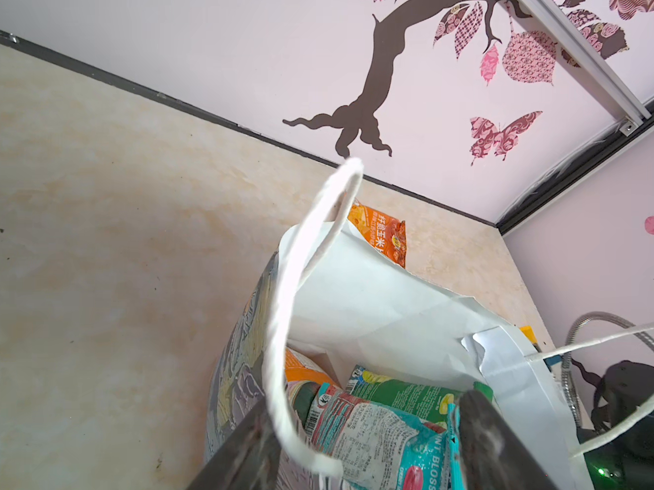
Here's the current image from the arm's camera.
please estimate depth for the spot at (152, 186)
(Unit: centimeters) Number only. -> 45.7
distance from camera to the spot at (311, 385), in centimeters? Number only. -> 30.5
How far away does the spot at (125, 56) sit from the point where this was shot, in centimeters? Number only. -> 52.0
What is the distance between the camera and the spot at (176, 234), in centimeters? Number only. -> 43.9
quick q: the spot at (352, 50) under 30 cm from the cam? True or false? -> False
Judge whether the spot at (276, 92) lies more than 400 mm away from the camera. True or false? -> True
